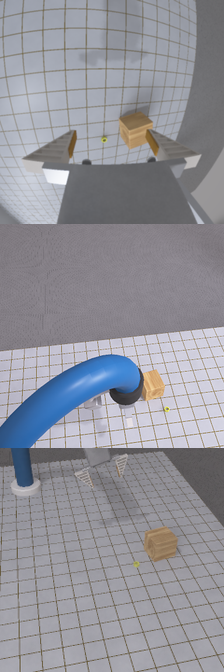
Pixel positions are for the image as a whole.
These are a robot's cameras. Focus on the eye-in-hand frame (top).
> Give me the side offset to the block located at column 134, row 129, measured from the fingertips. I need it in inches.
right by 2
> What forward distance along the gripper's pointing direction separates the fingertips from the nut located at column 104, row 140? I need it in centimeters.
16
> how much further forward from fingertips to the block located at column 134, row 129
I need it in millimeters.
123
